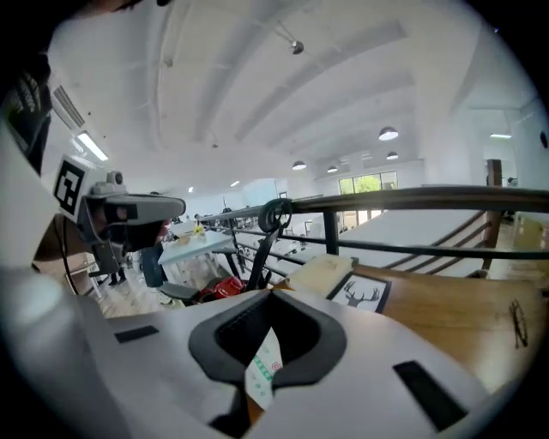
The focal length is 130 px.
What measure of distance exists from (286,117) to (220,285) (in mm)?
4409

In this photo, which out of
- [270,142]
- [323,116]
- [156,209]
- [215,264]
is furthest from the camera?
[270,142]

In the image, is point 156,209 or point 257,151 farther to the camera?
point 257,151

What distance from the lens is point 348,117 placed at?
305.7cm

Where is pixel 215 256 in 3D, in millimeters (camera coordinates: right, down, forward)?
(-1230, 683, 2558)

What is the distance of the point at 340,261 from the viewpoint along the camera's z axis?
0.451 meters

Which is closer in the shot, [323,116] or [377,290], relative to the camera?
[377,290]

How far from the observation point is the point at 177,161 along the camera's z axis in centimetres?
334.4

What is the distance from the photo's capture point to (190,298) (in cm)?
48.5

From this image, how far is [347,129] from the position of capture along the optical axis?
3.648 meters

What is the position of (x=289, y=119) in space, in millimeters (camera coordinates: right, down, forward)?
(465, -3221, 3352)

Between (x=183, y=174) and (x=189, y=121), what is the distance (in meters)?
1.759

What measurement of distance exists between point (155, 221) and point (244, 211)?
1.130 meters

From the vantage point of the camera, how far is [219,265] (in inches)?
91.26

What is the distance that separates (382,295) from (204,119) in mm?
4246

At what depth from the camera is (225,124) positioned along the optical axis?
3116 mm

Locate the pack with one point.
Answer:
(262, 377)

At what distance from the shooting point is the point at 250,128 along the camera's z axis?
11.548 feet
